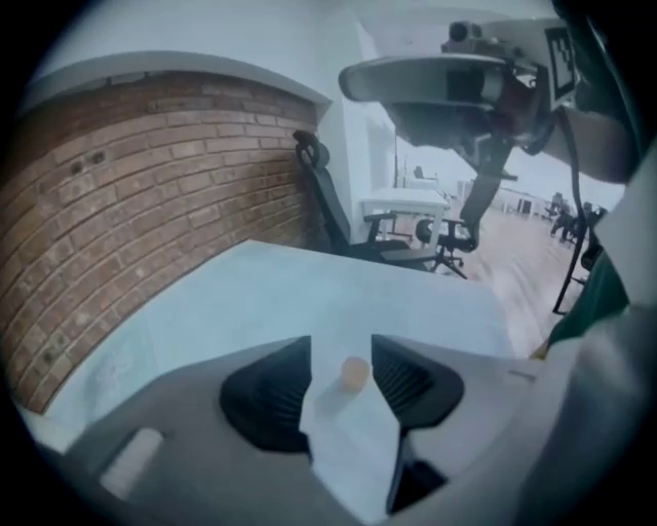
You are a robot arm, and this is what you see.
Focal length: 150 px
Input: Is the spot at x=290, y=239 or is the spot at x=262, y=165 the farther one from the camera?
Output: The spot at x=290, y=239.
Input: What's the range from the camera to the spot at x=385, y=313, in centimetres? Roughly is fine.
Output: 24cm.
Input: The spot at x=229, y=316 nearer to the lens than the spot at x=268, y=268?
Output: Yes.
